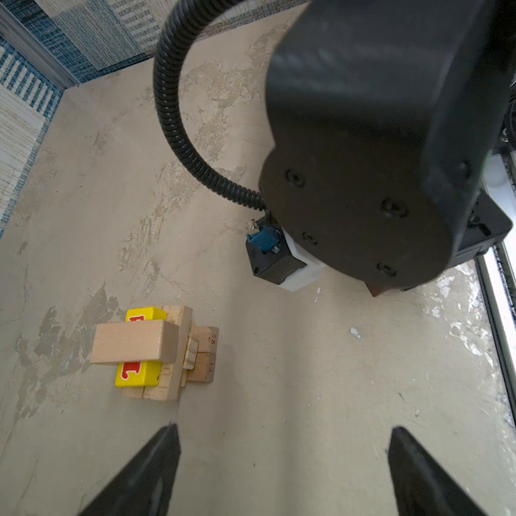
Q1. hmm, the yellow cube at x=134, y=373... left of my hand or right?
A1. Left, as far as I can tell.

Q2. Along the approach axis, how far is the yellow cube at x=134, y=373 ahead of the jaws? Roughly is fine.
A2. The yellow cube at x=134, y=373: 11 centimetres.

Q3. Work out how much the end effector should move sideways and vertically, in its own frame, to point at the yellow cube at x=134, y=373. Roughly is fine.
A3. The gripper should go 12 centimetres to the left and 10 centimetres down.

